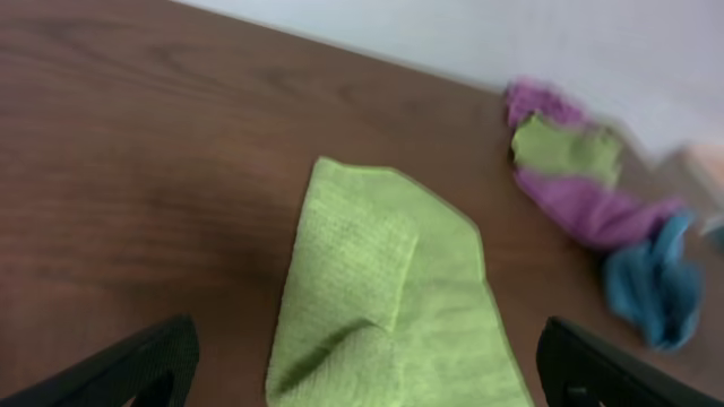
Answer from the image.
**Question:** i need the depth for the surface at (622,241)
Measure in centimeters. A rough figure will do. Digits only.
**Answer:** 50

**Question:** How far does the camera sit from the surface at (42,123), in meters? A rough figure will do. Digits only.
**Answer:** 0.27

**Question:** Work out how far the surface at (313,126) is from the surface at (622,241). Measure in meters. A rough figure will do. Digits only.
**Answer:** 0.44

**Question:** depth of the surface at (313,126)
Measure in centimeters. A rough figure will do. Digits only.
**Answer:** 41

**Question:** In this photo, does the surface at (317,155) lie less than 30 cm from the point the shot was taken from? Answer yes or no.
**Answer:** no

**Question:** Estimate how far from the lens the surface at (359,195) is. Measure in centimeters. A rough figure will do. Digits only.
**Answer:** 36

